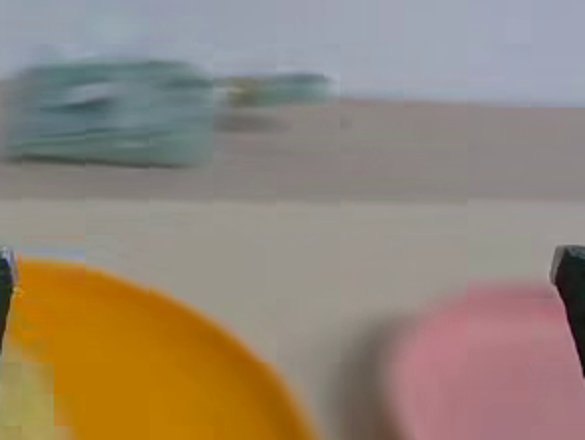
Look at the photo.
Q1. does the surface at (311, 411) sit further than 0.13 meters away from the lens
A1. Yep.

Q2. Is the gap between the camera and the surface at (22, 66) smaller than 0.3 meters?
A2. Nope.

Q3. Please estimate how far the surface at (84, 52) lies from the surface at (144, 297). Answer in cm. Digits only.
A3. 30.9

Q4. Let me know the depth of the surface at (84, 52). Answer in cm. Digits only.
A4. 55.5

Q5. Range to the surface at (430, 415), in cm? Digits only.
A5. 28.7

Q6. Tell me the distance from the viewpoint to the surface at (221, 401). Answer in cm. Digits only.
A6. 26.9

